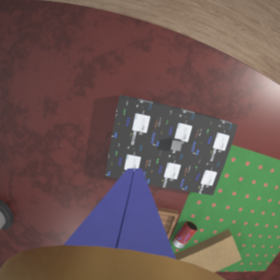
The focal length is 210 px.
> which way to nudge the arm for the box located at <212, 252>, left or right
With respect to the fingers, the box located at <212, 252> is located on the right.
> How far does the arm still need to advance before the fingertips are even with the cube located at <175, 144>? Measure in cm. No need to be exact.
To be level with the cube located at <175, 144>, the gripper must still advance 18 cm.
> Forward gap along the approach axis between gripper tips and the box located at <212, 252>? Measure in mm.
To be level with the box located at <212, 252>, the gripper must still advance 217 mm.
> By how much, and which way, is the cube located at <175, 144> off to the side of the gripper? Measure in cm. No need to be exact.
The lateral move that lines the hand up with the cube located at <175, 144> is 6 cm to the right.
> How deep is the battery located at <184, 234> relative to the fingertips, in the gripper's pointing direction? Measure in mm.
Ignoring sideways offset, the battery located at <184, 234> is ahead of the fingertips along the gripper's axis by 210 mm.
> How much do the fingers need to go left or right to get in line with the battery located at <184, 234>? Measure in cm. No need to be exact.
The off-center distance of the battery located at <184, 234> from the gripper centerline is 9 cm to the right.
